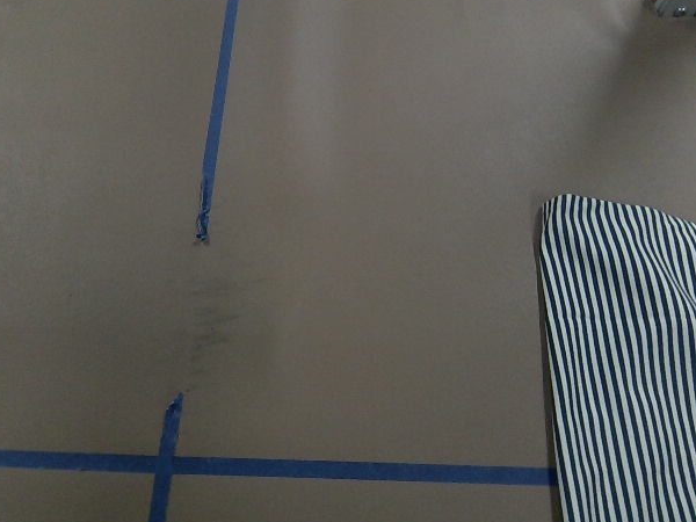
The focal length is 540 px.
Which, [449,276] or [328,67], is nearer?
[449,276]

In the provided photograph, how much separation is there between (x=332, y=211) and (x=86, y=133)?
201 mm

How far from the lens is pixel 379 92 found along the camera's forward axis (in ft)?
1.420

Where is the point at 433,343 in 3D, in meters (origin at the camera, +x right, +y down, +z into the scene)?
(0.055, 0.054, 0.350)

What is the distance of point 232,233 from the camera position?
1.246ft

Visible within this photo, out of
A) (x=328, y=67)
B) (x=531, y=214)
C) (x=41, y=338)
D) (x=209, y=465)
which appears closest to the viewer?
(x=209, y=465)

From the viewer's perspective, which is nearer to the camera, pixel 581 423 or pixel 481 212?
pixel 581 423

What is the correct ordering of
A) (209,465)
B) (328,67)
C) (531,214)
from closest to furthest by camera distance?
(209,465), (531,214), (328,67)

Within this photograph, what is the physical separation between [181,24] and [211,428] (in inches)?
13.26

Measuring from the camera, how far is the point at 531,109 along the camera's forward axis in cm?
42.8

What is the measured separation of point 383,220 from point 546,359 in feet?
0.467

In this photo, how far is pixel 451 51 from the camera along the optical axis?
451 millimetres

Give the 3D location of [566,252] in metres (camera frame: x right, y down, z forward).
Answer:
(0.150, -0.006, 0.373)

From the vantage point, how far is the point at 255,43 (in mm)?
452

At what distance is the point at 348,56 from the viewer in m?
0.448

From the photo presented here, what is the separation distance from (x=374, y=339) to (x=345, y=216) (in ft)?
0.304

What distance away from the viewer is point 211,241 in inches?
14.84

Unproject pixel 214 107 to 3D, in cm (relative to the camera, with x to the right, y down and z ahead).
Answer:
(-10.5, -12.1, 42.4)

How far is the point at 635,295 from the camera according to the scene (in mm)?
357

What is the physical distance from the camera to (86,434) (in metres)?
0.324

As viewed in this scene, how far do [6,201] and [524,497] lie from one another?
0.401m

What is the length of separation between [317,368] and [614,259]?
8.37 inches

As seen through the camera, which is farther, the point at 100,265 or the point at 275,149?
the point at 275,149
